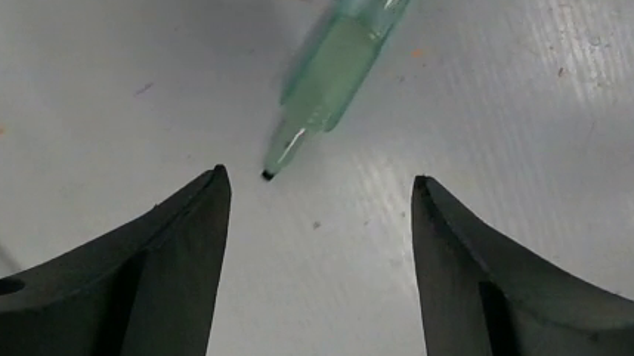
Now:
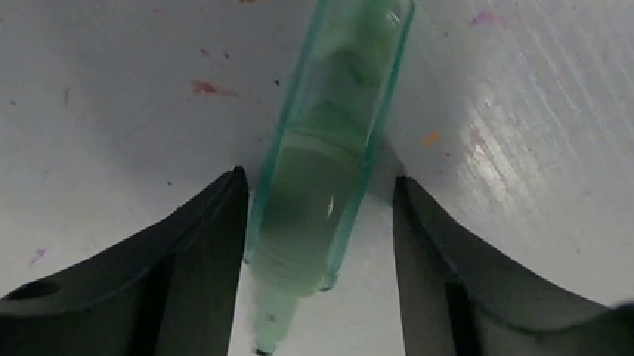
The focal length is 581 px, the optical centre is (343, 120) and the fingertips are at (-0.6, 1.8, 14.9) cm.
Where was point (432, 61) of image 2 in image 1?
[427, 4]
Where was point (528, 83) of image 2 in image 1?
[477, 29]
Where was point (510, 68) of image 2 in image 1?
[469, 17]
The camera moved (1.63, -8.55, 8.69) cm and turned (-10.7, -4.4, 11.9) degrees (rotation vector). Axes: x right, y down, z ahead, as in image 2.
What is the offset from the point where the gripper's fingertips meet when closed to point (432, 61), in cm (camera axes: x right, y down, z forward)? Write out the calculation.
Same point in image 1: (427, 4)
Lens distortion: small
Without the rotation = (427, 4) rotated by (10.7, 4.4, -11.9) degrees = (440, -138)
Disparity in y = -138 − 61 = -199 px
Pixels from centre = -138 − 120 = -258 px
Depth = (focal length × move down − pixels from centre × move ahead) / disparity = (581 × (-8.55) − (-258) × 8.69) / (-199) = (-4967.55 − (-2242.02)) / (-199) = -2725.53 / (-199) = 13.7 cm
Right of the camera = (x − centre x) × depth / focal length = (432 − 343) × 13.7 / 581 = 2.1 cm
Down from the camera = (y − centre y) × depth / focal length = (61 − 120) × 13.7 / 581 = -1.4 cm
From the fingertips = (right, down, depth) − fingertips = (2.1, -1.4, 13.7) − (-0.6, 1.8, 14.9) = (2.7, -3.2, -1.2) cm
If I closed now, would that point be between the fingertips? no
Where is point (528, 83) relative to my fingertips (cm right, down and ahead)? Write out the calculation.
Same point in image 1: (477, 29)
Lens distortion: small
Without the rotation = (477, 29) rotated by (10.7, 4.4, -11.9) degrees = (498, -122)
Disparity in y = -122 − 83 = -205 px
Pixels from centre = -122 − 120 = -242 px
Depth = (focal length × move down − pixels from centre × move ahead) / disparity = (581 × (-8.55) − (-242) × 8.69) / (-205) = (-4967.55 − (-2102.98)) / (-205) = -2864.57 / (-205) = 14.0 cm
Right of the camera = (x − centre x) × depth / focal length = (528 − 343) × 14.0 / 581 = 4.5 cm
Down from the camera = (y − centre y) × depth / focal length = (83 − 120) × 14.0 / 581 = -0.9 cm
From the fingertips = (right, down, depth) − fingertips = (4.5, -0.9, 14.0) − (-0.6, 1.8, 14.9) = (5.1, -2.7, -0.9) cm
If I closed now, would that point be between the fingertips? no
